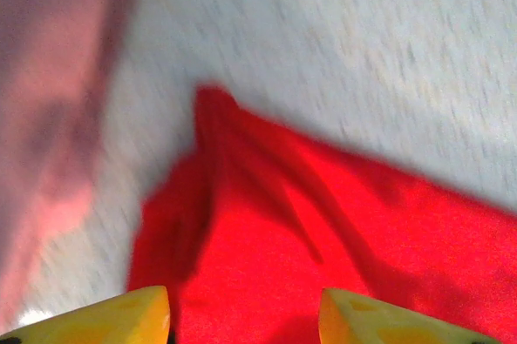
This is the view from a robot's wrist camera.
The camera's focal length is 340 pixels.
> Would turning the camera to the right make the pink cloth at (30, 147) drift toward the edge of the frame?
Yes.
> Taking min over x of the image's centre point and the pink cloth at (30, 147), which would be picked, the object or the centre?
The object.
